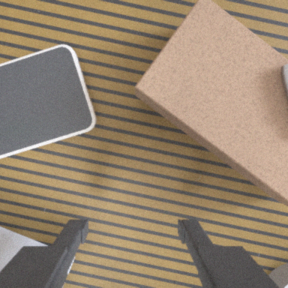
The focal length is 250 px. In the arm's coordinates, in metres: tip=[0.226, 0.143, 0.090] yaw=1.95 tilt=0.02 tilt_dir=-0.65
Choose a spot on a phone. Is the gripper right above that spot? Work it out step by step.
Phone: at (14, 108)
Going straight down, the gripper lands at: (134, 207)
Gap right in the picture ≈ -0.092 m
Gap up in the picture ≈ 0.080 m
Picture right, in the arm's axes = (cos(yaw), sin(yaw)) = (cos(1.95), sin(1.95)) = (-0.370, 0.929)
Picture up, in the arm's axes = (-sin(yaw), cos(yaw)) = (-0.929, -0.370)
Move = gap right · picture right + gap up · picture up = -0.092 · (-0.370, 0.929) + 0.080 · (-0.929, -0.370) = (-0.040, -0.115) m
New position = tip + move = (0.226, 0.143) + (-0.040, -0.115) = (0.186, 0.028) m
Length of the move = √((-0.040)² + (-0.115)²) = 0.122 m
Lined up (within 0.02 m)? 0.122 ≥ 0.02, so no
